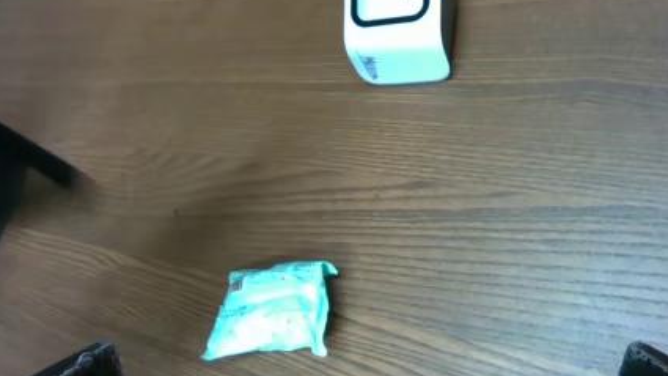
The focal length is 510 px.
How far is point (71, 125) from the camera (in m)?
0.678
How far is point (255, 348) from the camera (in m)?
0.419
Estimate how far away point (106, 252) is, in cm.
56.9
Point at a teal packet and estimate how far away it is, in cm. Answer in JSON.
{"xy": [272, 312], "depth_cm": 42.2}
